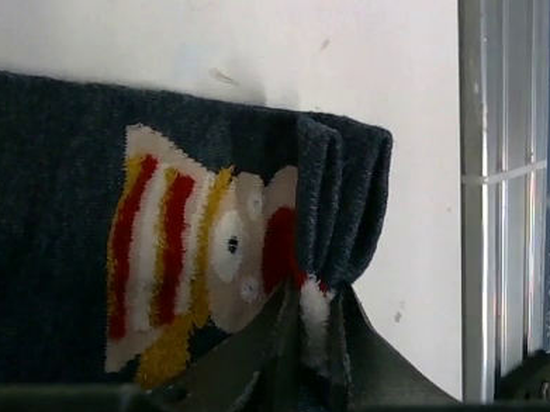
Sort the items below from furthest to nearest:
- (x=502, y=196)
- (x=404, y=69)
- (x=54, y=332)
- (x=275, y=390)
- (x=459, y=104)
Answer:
1. (x=502, y=196)
2. (x=459, y=104)
3. (x=404, y=69)
4. (x=54, y=332)
5. (x=275, y=390)

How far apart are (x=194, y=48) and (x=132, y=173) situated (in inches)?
1.52

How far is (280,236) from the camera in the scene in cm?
14.6

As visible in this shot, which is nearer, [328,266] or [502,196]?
[328,266]

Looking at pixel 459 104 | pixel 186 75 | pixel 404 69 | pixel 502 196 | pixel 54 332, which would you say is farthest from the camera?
pixel 502 196

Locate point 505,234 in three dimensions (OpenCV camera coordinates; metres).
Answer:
(0.111, 0.013, 0.254)

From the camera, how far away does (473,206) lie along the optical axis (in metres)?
0.238

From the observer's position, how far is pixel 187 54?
0.471 ft

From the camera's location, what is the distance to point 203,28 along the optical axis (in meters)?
0.146

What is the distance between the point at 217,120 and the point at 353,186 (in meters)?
0.038

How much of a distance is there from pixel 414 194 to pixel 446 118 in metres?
0.036

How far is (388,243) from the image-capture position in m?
0.201

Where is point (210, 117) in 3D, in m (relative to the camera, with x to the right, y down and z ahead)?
(-0.016, -0.022, 0.140)

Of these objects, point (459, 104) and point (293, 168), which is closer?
point (293, 168)

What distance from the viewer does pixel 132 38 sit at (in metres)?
0.134

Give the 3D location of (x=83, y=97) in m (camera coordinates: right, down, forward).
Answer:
(-0.040, -0.023, 0.122)

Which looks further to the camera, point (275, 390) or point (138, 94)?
point (138, 94)

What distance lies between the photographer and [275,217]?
14.6 centimetres

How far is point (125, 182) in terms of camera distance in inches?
4.98

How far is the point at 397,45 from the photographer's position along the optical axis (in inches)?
7.69

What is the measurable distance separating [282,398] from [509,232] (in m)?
0.205

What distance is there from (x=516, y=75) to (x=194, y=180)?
182 millimetres
